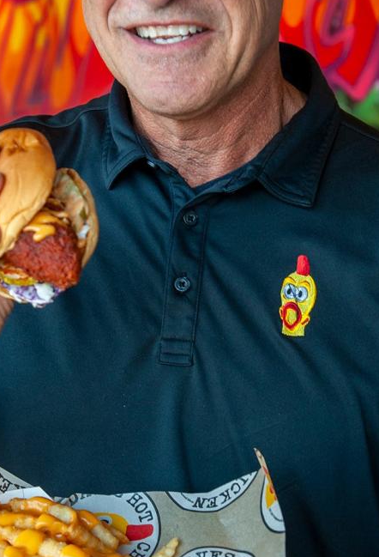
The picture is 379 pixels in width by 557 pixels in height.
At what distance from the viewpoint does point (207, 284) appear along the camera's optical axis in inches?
60.3

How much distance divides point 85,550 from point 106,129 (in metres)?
0.72

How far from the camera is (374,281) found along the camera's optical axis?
4.97 ft

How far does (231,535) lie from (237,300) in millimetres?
342

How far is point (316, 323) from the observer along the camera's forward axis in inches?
59.4

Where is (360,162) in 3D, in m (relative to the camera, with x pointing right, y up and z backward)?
(0.26, 0.17, -1.62)

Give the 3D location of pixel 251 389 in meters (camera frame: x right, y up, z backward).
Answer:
(0.09, -0.15, -1.47)

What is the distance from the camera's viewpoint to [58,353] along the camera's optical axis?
5.10ft

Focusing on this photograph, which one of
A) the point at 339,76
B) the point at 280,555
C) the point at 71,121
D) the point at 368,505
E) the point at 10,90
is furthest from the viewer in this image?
the point at 10,90

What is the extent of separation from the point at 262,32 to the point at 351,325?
1.46 feet

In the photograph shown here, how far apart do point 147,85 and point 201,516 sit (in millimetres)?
598

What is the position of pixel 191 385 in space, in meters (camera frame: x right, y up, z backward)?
(0.00, -0.15, -1.48)

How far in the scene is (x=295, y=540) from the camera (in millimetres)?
1459

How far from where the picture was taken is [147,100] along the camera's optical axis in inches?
60.0

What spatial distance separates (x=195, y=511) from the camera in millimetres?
1374

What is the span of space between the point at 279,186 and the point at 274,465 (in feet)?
1.32

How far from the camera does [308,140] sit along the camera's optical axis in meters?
1.61

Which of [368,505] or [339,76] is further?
[339,76]

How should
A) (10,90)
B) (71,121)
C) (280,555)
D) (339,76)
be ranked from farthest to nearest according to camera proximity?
(10,90) → (339,76) → (71,121) → (280,555)

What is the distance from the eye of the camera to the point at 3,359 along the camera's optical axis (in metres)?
1.57

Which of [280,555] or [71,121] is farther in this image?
[71,121]

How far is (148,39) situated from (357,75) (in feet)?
14.7

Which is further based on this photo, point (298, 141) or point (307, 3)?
point (307, 3)
